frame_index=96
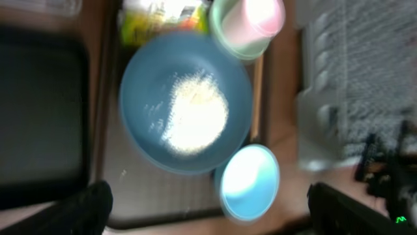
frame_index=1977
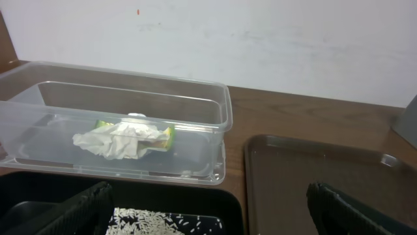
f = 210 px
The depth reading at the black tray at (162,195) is 24.9 centimetres.
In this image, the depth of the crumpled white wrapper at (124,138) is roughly 27.1 centimetres.
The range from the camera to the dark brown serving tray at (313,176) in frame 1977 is 34.1 centimetres.
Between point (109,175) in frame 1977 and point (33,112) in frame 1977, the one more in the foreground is point (33,112) in frame 1977.
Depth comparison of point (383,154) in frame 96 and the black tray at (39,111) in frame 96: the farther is point (383,154) in frame 96.
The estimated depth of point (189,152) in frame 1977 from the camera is 28.5 centimetres.
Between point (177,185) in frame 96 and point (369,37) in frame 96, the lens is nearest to point (177,185) in frame 96.
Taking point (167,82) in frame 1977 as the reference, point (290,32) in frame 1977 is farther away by 19.3 centimetres.
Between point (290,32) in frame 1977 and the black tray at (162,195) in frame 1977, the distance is 50.7 centimetres.
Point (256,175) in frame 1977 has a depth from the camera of 32.9 centimetres.
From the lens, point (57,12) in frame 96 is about 26.0 centimetres away.
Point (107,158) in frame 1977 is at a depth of 29.0 centimetres.
